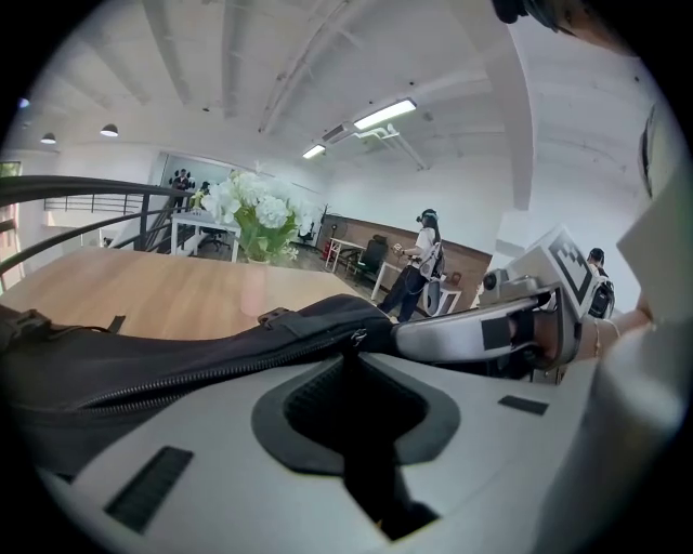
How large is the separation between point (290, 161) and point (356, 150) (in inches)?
84.57

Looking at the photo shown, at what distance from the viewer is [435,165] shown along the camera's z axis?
2.630 metres

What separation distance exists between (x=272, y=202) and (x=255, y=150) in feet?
18.526

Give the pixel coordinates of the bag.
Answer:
[216, 347]

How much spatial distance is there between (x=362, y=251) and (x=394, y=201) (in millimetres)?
1337

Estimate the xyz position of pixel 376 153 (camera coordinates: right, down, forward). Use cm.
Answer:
(75.0, -308.3, 353.0)

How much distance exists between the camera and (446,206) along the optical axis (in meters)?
2.539

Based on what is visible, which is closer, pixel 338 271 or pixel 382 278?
pixel 382 278

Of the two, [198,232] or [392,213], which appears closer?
[198,232]

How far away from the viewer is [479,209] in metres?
2.137

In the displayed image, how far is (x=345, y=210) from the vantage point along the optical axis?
443.5cm

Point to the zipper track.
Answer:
[162,382]

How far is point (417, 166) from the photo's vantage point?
9.331 ft

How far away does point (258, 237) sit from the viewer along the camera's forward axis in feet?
0.787

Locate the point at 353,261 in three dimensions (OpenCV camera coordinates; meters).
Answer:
(0.163, -0.317, 3.779)

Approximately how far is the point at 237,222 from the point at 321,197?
548.4 cm

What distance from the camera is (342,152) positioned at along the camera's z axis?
150.06 inches

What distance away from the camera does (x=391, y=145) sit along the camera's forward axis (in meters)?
2.496

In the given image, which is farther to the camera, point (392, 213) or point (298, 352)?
point (392, 213)
